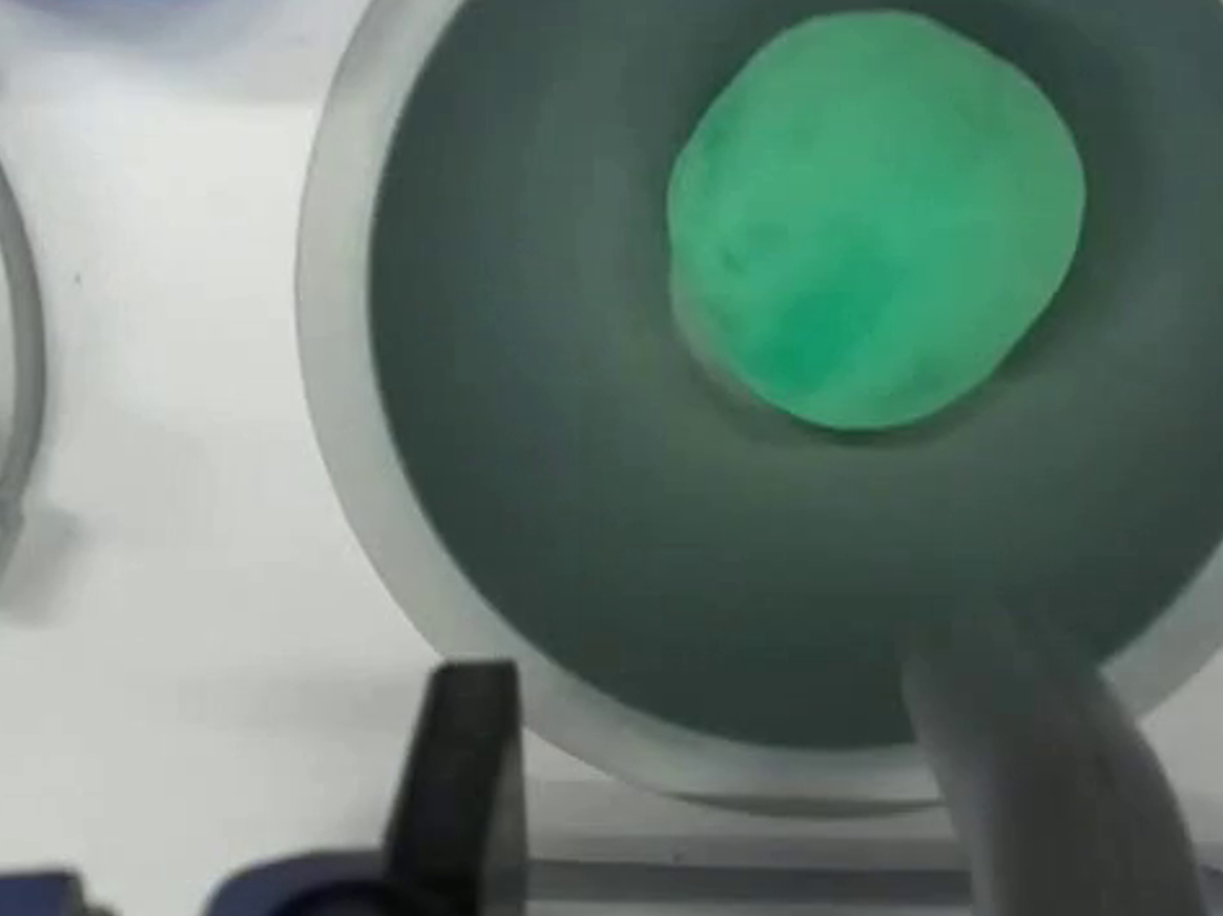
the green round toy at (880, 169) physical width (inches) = 2.5
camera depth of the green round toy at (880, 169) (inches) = 12.1
